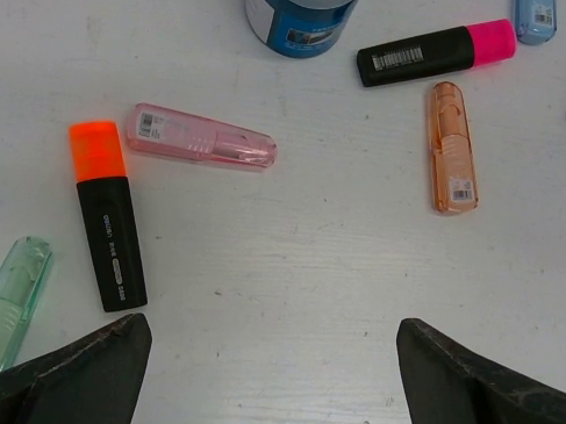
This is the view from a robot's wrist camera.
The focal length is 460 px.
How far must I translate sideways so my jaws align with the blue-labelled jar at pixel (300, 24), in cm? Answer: 1.1 centimeters right
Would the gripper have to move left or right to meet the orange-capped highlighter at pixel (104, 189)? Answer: Left
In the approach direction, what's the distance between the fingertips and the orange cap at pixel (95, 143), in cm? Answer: About 13.0 centimeters
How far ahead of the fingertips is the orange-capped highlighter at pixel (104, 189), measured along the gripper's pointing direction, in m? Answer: About 0.109 meters
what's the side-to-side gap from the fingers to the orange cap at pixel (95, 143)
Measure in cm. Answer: 10.0 centimeters left
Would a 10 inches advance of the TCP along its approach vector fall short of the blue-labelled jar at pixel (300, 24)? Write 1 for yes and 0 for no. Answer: 0
